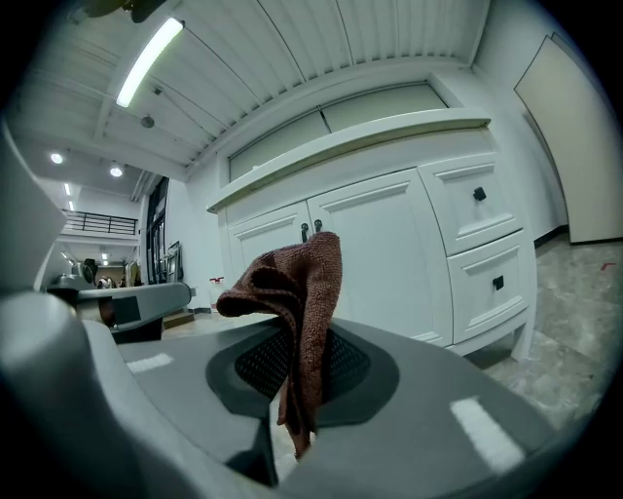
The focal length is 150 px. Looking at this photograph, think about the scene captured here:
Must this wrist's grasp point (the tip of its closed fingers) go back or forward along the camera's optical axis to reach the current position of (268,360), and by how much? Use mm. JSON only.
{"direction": "back", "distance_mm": 41}

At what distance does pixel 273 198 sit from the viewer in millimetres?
419

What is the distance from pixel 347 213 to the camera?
0.353 m

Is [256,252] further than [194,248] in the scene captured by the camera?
No

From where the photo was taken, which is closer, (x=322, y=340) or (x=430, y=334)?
(x=322, y=340)

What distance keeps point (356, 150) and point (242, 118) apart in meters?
2.617

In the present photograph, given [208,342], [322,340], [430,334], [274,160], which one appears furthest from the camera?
[274,160]

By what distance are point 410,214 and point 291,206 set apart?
304mm

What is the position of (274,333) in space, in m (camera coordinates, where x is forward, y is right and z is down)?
(0.072, -0.020, 0.049)

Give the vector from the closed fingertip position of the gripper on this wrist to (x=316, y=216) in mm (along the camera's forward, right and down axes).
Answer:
(266, 22, -126)

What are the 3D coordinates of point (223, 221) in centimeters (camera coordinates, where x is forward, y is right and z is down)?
(48.2, -31.6, -8.5)

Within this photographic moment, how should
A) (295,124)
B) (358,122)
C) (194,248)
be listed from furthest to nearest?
(194,248), (295,124), (358,122)

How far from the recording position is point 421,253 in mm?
290

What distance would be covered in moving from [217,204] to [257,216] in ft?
0.588

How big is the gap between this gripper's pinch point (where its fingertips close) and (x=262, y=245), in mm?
356

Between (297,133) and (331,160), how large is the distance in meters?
1.959

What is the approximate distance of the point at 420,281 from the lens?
0.944 ft

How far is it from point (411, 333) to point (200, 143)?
3535 mm

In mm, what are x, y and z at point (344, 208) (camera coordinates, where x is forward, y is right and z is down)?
(356, 82, -92)

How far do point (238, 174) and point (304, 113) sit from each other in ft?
4.557

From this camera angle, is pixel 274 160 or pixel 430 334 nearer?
pixel 430 334

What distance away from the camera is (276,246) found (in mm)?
413

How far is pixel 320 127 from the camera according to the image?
1650 mm

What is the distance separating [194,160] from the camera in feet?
7.501

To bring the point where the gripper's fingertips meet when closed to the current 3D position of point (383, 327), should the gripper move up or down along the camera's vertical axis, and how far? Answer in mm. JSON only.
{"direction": "down", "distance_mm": 147}

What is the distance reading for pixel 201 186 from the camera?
2256mm

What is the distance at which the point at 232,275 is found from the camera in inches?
17.95
